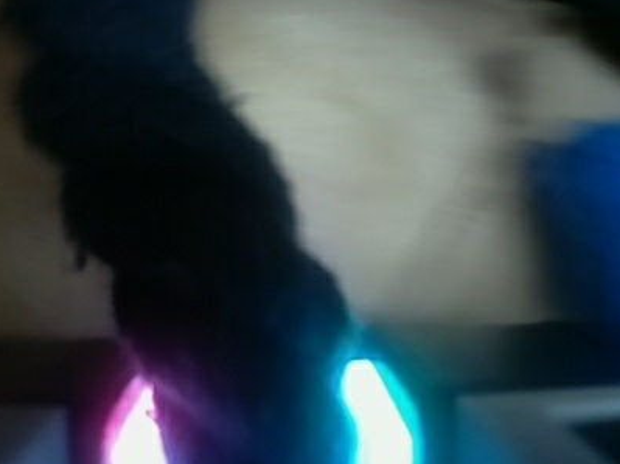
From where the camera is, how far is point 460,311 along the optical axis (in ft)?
0.30

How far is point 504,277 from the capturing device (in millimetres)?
93

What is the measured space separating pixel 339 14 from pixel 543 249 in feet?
0.17

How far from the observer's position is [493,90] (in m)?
0.09

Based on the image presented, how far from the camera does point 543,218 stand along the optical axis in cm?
9.1

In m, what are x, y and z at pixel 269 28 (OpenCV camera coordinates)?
(-0.007, -0.035, 0.086)

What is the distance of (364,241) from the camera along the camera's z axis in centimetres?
9.1

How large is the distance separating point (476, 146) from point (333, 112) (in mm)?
26

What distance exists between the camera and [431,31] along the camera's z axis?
90mm

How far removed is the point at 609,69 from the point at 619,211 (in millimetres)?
24

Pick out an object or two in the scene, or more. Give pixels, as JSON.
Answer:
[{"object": "blue rope", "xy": [187, 214]}]

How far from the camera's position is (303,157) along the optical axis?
8.8cm

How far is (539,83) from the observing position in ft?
0.29

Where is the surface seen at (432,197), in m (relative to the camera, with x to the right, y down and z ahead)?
(0.022, -0.006, 0.094)

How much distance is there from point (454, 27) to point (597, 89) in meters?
0.03
